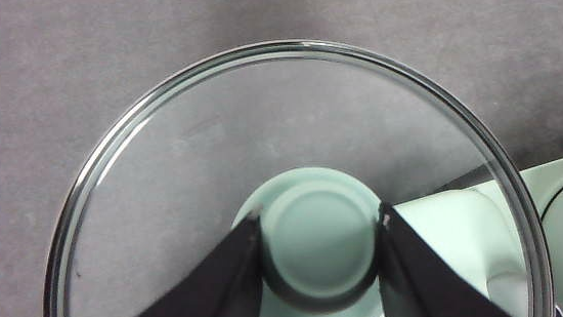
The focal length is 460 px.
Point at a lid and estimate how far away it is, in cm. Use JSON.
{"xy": [261, 111], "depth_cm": 39.3}
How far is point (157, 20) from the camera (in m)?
0.45
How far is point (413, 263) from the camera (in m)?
0.09
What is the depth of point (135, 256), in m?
0.37
